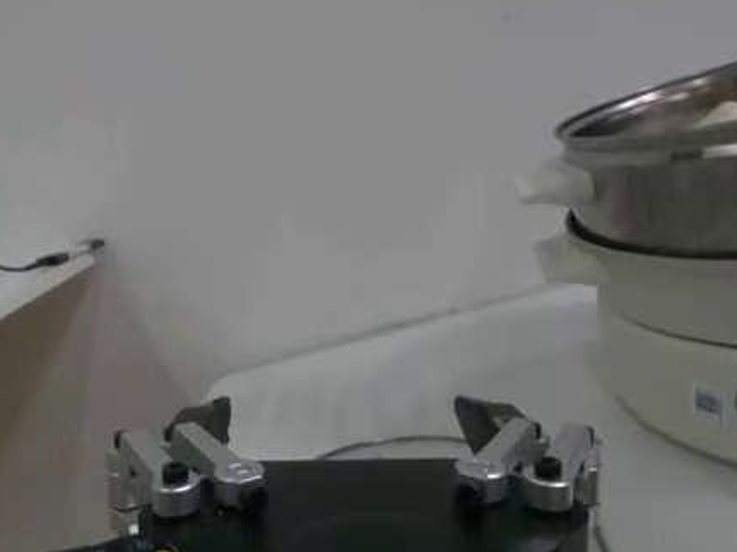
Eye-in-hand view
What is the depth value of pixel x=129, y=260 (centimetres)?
Close to 70.3 centimetres.
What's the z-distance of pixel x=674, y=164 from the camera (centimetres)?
About 32.1 centimetres.
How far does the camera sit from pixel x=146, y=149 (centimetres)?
Pixel x=146, y=149 sits about 66.6 centimetres away.
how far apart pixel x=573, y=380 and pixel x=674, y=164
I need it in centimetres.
Around 25.4 centimetres, point to point.
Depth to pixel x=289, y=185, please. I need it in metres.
The depth is 0.686 metres.
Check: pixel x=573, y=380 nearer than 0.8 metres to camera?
Yes
